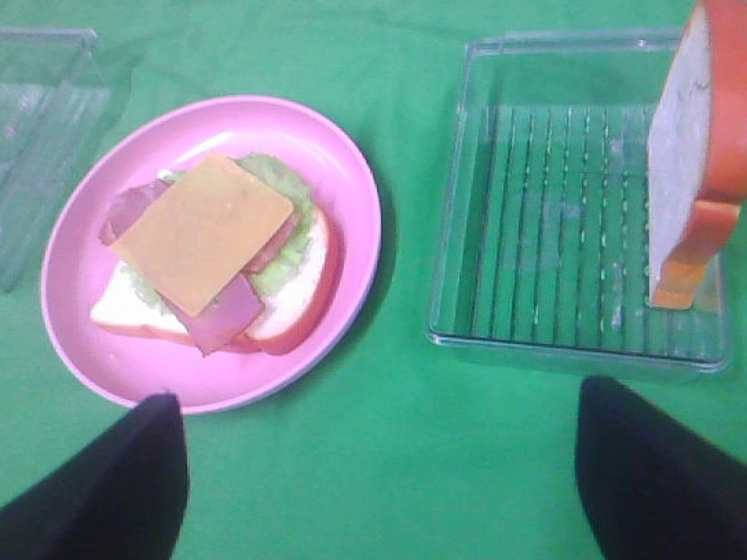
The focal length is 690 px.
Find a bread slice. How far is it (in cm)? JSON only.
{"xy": [705, 135], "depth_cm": 26.3}
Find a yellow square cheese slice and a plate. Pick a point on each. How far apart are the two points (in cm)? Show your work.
Yellow square cheese slice: at (194, 238), depth ≈ 40.1 cm
Plate: at (127, 369), depth ≈ 39.7 cm
Gap across the image ≈ 8.4 cm
Depth gap = 40.1 − 39.7 = 0.4 cm
Straight-line distance = √(gap across the image² + depth gap²) = √(8.4² + 0.4²) = 8.4 cm
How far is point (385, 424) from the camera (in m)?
0.360
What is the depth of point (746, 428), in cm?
32.4
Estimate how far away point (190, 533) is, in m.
0.357
